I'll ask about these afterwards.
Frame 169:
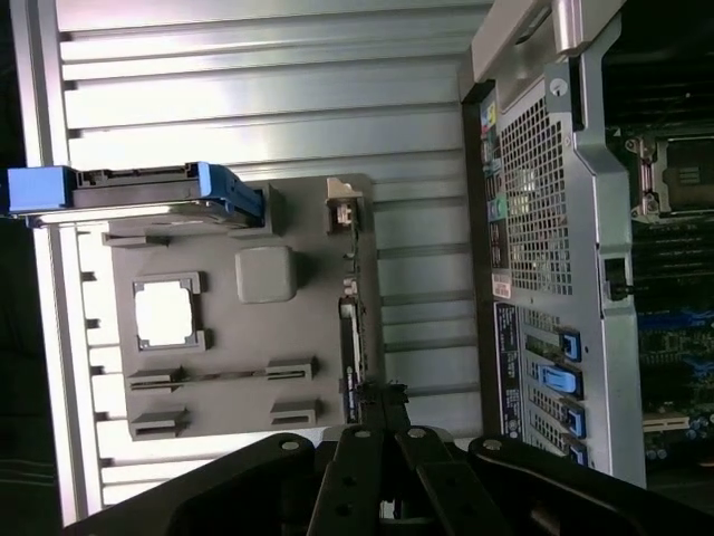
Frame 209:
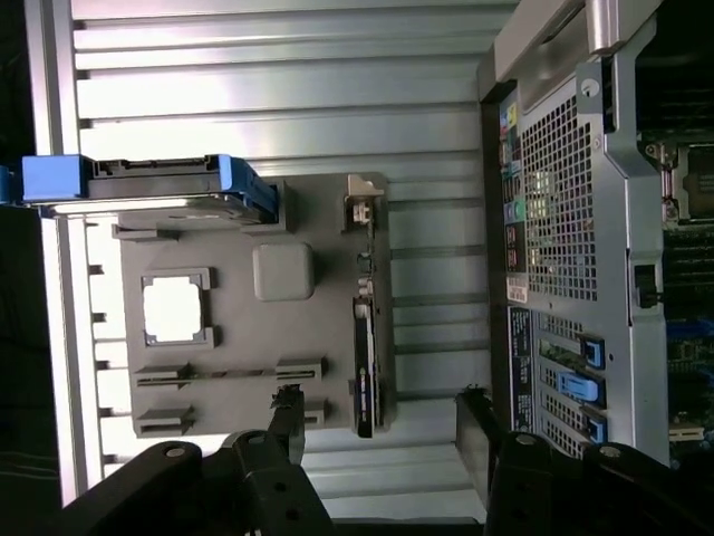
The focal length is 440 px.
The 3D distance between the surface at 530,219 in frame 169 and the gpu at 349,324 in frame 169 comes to 0.133m.
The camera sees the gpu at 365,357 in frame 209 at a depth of 0.285m.
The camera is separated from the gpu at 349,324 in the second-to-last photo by 0.289m.
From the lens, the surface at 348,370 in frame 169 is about 0.292m away.
